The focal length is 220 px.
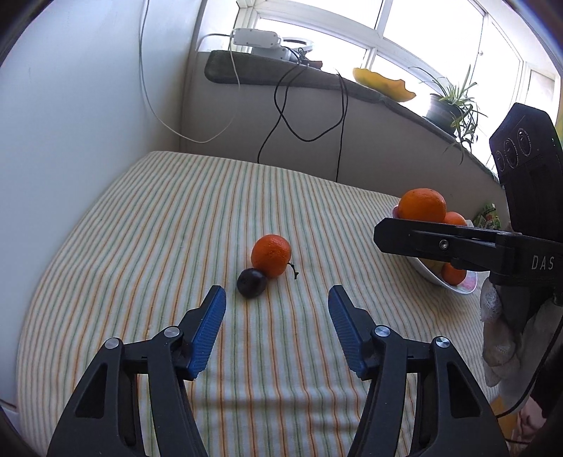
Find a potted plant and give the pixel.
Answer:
(450, 105)

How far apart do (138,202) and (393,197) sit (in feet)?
1.40

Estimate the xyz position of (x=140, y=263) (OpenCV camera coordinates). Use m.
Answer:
(-0.117, 0.025, 0.158)

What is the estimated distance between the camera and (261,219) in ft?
0.79

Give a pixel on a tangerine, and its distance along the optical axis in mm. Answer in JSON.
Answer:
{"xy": [271, 255], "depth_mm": 171}

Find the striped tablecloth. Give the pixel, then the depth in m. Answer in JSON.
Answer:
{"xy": [141, 246], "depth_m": 0.171}

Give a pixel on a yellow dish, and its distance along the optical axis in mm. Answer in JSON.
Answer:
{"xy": [384, 84], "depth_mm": 393}

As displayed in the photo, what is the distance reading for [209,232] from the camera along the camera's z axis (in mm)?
206

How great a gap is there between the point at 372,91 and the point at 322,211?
37.0cm

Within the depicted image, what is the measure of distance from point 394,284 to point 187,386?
219 millimetres

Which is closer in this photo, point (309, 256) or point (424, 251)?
point (424, 251)

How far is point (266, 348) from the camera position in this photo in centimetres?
13.6

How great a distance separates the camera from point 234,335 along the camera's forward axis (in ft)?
0.45

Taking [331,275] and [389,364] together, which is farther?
[331,275]

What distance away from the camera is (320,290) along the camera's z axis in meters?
0.19

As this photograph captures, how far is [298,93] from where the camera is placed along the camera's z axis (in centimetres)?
40.1

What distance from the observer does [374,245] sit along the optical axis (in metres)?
0.25

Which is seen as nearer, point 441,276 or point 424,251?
point 424,251

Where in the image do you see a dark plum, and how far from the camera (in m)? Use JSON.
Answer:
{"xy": [251, 282], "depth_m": 0.161}

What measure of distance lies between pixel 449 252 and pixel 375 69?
1.36 meters

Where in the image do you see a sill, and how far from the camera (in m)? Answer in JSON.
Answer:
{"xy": [252, 70], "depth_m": 0.365}

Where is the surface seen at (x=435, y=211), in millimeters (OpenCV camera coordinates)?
(202, -29, 221)

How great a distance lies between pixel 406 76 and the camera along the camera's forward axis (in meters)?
0.89
